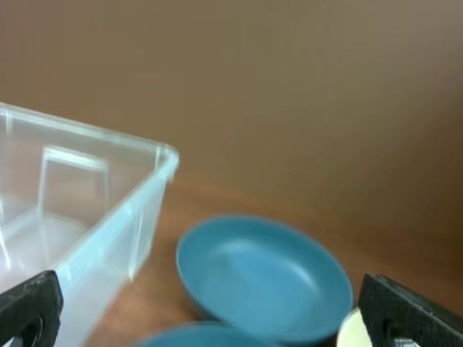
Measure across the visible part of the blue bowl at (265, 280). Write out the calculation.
True size: about 20.2 cm
Edge pixels: (178, 246), (350, 308)
Apparent size = sqrt((350 - 178)^2 + (308 - 246)^2) = 183 px
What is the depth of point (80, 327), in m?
0.26
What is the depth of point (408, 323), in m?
0.07
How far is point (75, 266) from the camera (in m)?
0.16
